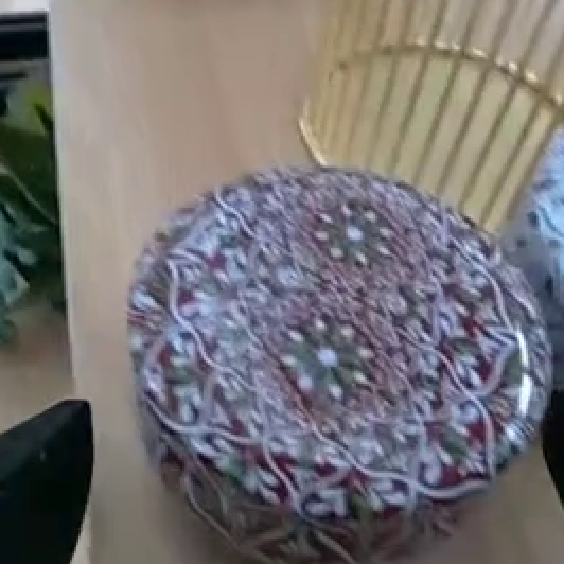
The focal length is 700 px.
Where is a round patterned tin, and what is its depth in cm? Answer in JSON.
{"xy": [340, 350], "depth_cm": 9.3}
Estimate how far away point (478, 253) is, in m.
0.105
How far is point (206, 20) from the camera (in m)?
0.201
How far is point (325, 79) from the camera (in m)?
0.185
